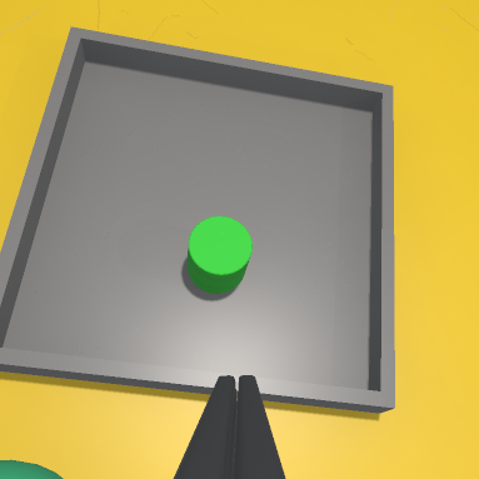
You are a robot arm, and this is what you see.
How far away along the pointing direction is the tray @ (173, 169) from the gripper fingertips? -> 18.8 centimeters.
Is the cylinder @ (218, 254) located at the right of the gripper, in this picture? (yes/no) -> No.
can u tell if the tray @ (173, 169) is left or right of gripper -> Left.
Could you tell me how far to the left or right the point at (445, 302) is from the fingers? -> 10.0 centimeters to the right.
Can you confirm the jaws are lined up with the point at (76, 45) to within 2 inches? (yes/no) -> No.
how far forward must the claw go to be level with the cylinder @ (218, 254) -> 12.5 centimeters.
